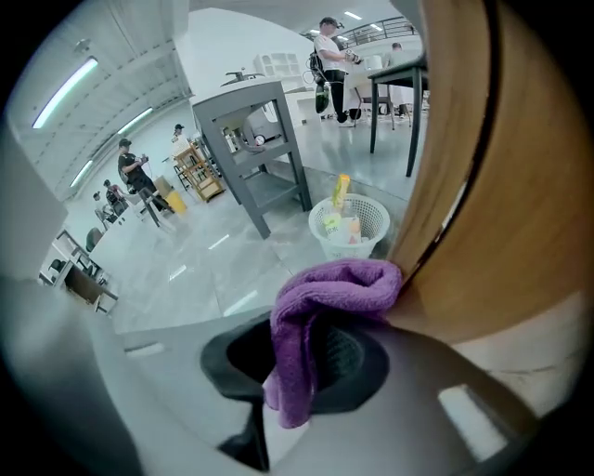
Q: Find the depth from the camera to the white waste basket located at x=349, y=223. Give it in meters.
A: Roughly 0.518 m.
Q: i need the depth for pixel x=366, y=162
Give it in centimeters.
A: Estimated at 64.9 cm.
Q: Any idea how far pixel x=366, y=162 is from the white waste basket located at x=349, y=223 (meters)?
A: That's roughly 0.405 m.
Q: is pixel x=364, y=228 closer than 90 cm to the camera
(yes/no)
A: yes
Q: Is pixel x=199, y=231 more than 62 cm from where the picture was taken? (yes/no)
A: yes
